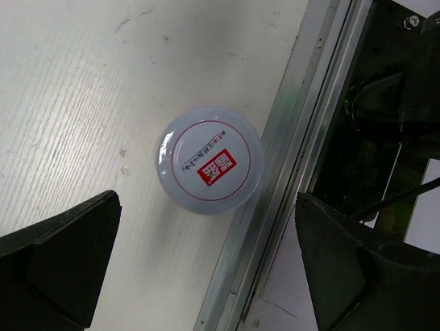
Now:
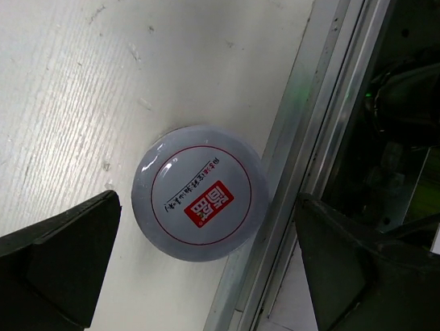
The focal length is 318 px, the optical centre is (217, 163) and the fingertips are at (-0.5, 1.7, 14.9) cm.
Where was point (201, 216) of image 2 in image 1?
[210, 177]
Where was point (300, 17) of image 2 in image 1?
[290, 35]
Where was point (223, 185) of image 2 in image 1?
[228, 152]
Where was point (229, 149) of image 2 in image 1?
[233, 124]
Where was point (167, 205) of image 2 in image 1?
[184, 166]
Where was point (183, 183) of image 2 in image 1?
[197, 149]
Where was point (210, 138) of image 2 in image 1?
[219, 115]
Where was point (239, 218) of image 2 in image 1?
[240, 180]
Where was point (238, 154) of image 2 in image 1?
[241, 129]
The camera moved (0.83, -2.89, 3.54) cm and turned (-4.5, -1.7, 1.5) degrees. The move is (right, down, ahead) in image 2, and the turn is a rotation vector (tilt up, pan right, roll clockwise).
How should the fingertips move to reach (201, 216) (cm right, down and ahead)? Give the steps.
Match in image 1: (210, 177)
Lens distortion: small
Without the rotation = (210, 177) rotated by (4.5, 1.7, -1.5) degrees = (219, 152)
Shift in y = 152 - 216 = -64 px
Pixels from centre = 152 - 163 = -11 px
Depth = (focal length * move down - pixels from centre * move ahead) / shift = (318 * (-2.89) - (-11) * 3.54) / (-64) = (-919.02 - (-38.94)) / (-64) = -880.08 / (-64) = 13.8 cm
Right of the camera = (x - centre x) * depth / focal length = (201 - 217) * 13.8 / 318 = -0.7 cm
Down from the camera = (y - centre y) * depth / focal length = (216 - 163) * 13.8 / 318 = 2.3 cm
From the fingertips = (right, down, depth) - fingertips = (-0.7, 2.3, 13.8) - (-0.5, 1.7, 14.9) = (-0.2, 0.6, -1.1) cm
Between the fingers? yes
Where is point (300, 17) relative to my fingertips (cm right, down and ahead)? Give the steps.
Match in image 1: (290, 35)
Lens distortion: small
Without the rotation = (290, 35) rotated by (4.5, 1.7, -1.5) degrees = (299, 2)
Shift in y = 2 - 17 = -15 px
Pixels from centre = 2 - 163 = -161 px
Depth = (focal length * move down - pixels from centre * move ahead) / shift = (318 * (-2.89) - (-161) * 3.54) / (-15) = (-919.02 - (-569.94)) / (-15) = -349.08 / (-15) = 23.3 cm
Right of the camera ~ 6.2 cm
Down from the camera ~ -10.8 cm
From the fingertips = (right, down, depth) - fingertips = (6.2, -10.8, 23.3) - (-0.5, 1.7, 14.9) = (6.7, -12.5, 8.4) cm
Between the fingers? no
